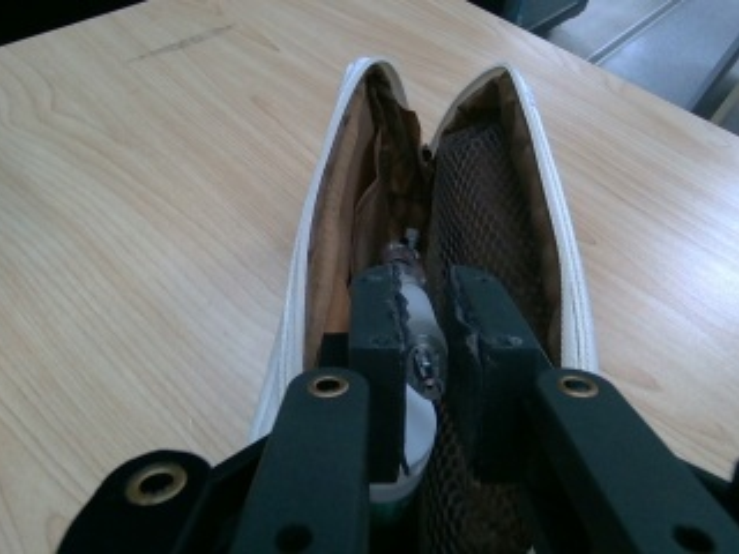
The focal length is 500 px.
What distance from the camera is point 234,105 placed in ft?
1.133

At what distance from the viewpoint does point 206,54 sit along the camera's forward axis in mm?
381

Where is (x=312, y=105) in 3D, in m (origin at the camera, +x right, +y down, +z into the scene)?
(-0.039, -0.121, 0.352)

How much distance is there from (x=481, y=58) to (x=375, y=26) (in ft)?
0.311

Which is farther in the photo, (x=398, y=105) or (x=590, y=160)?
(x=590, y=160)

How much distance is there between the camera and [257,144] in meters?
0.324

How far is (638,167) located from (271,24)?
1.006ft

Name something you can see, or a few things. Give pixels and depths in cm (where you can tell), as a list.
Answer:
- dark mesh pocket [486,183]
- pouch [569,271]: 13.0 cm

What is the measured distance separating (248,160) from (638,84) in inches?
66.78

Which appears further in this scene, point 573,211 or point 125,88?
point 125,88

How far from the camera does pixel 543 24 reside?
1566 mm

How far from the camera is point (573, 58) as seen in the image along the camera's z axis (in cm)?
42.1

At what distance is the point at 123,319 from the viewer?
9.51 inches

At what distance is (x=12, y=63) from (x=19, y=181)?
12.7 centimetres

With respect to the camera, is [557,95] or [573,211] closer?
[573,211]

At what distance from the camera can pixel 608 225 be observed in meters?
0.305

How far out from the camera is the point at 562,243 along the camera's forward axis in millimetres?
135

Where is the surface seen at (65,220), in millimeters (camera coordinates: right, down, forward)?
(-165, -31, 275)
